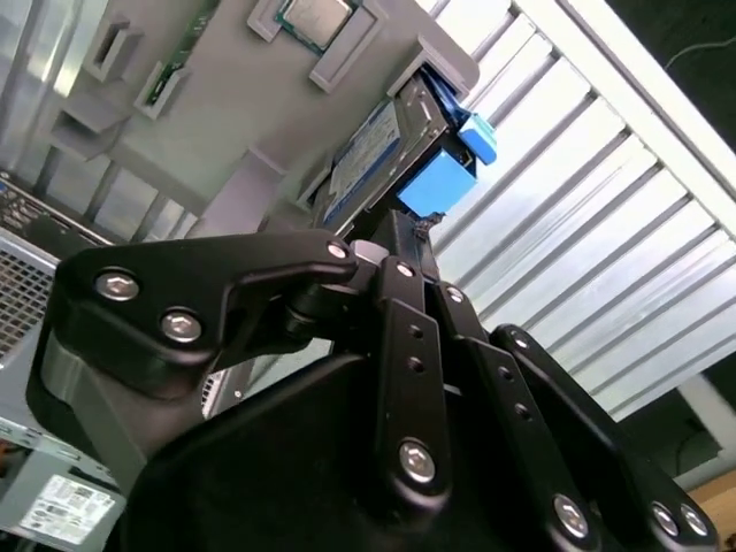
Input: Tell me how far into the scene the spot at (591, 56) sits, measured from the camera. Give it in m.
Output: 0.296
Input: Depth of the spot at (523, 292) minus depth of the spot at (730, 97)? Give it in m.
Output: -0.693
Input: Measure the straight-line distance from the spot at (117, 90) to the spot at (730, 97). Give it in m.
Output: 1.343
